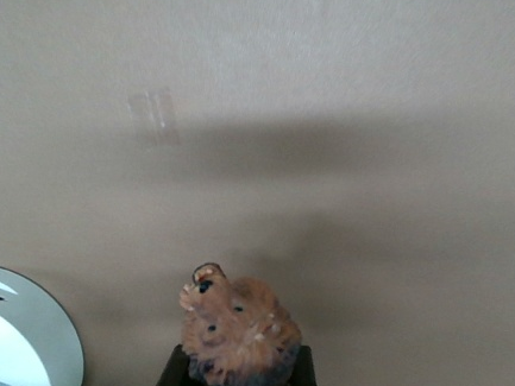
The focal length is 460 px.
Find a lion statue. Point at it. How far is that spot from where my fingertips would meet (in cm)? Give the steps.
Where the fingertips would meet: at (241, 372), depth ≈ 16.4 cm
Lion statue: at (239, 340), depth ≈ 13.9 cm
Forward = object depth − fingertip depth = 13.9 − 16.4 = -2.5 cm
Right of the fingertips ≈ 0.1 cm
Down from the fingertips ≈ -2.0 cm
Total distance = √(forward² + right² + down²) = √((-2.5)² + 0.1² + (-2.0)²) = 3.2 cm
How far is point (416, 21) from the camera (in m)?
0.221
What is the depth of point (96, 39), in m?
0.231
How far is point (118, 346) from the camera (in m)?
0.273
